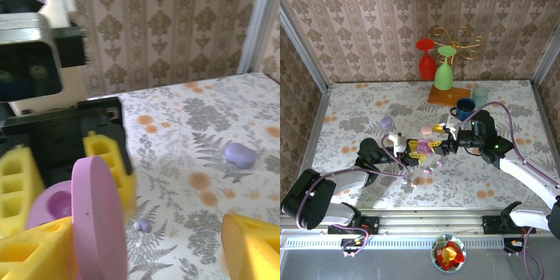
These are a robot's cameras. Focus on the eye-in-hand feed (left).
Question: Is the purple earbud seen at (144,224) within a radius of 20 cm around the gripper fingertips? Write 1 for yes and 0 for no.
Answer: 0

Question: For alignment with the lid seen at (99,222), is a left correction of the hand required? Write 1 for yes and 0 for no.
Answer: 1

